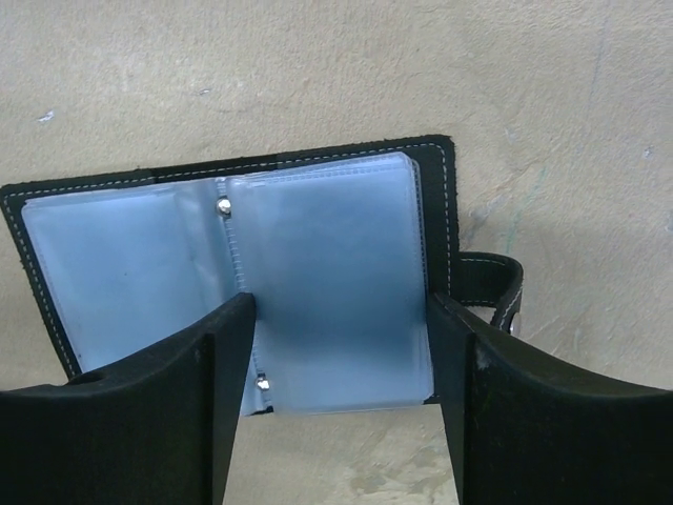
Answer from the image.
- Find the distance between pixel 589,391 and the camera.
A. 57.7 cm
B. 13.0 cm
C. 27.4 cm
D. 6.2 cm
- D. 6.2 cm
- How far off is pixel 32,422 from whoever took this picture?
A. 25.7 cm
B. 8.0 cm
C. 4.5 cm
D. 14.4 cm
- C. 4.5 cm
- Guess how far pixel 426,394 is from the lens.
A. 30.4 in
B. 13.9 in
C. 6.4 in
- C. 6.4 in
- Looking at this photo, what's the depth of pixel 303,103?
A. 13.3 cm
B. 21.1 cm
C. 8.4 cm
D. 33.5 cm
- A. 13.3 cm
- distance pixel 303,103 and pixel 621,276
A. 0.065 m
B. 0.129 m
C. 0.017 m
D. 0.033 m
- B. 0.129 m
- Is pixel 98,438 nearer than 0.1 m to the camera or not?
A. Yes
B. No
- A. Yes
